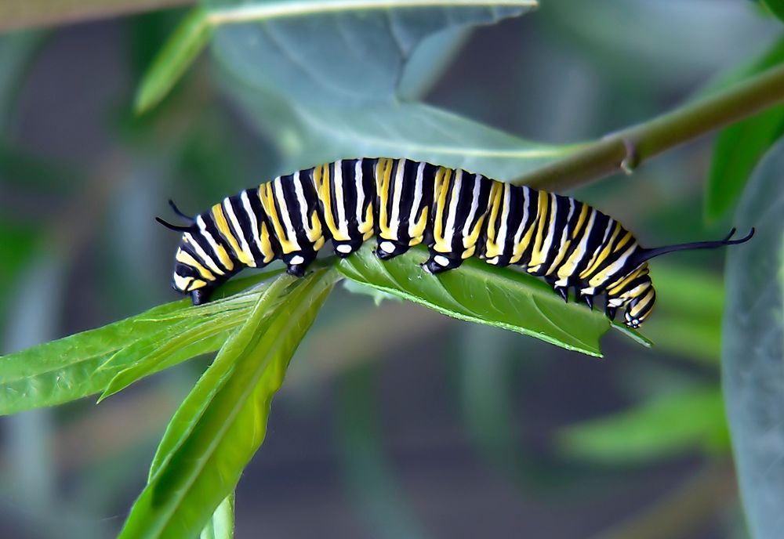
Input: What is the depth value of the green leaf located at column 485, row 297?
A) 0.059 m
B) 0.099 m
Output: B
